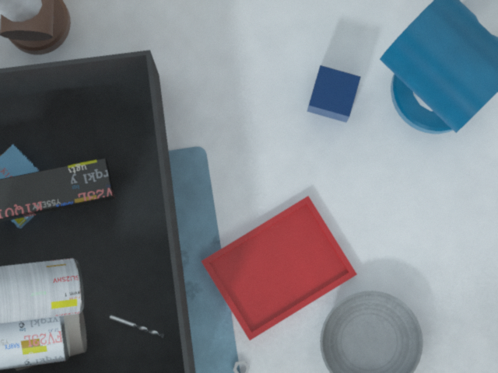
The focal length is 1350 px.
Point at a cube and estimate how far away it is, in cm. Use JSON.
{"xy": [334, 94], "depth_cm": 172.1}
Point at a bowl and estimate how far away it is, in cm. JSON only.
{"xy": [371, 336], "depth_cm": 174.3}
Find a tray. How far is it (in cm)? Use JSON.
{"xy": [278, 267], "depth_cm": 175.0}
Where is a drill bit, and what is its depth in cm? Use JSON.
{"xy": [134, 325], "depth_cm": 173.8}
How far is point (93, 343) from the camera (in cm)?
174.1
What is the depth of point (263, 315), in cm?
174.5
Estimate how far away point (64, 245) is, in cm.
175.2
